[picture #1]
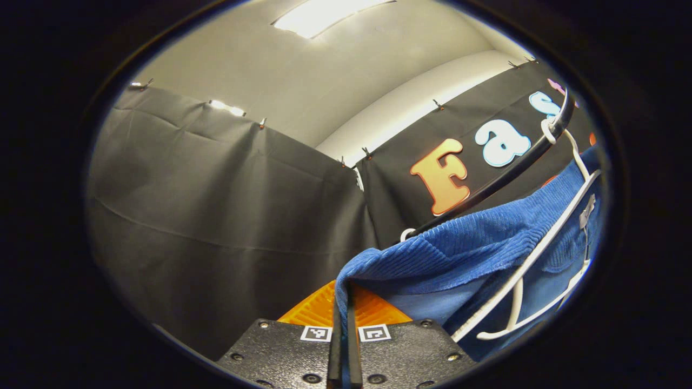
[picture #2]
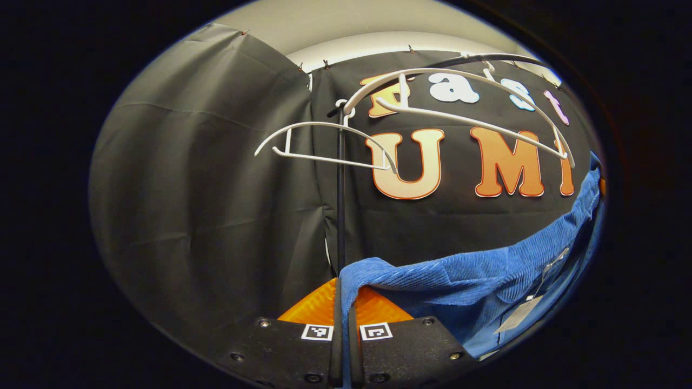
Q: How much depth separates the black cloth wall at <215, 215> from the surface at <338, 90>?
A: 38.4 centimetres
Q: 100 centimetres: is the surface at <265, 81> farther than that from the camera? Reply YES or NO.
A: NO
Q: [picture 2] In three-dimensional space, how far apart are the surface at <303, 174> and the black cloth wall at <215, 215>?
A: 45.9 centimetres
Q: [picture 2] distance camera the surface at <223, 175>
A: 44.4 centimetres
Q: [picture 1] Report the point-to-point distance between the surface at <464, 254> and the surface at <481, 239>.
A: 2.1 centimetres
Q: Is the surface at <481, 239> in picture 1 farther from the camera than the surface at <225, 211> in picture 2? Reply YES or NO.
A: NO
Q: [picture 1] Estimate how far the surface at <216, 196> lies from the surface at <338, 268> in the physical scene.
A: 51.5 centimetres
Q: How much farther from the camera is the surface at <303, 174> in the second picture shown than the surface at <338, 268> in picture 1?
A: 16.3 centimetres
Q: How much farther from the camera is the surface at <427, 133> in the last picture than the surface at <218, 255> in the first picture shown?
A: 28.3 centimetres
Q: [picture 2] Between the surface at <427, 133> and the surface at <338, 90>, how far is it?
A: 56.7 centimetres
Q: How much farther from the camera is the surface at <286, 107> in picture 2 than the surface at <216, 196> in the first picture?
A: 31.6 centimetres
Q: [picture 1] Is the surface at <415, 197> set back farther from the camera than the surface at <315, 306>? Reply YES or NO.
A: YES
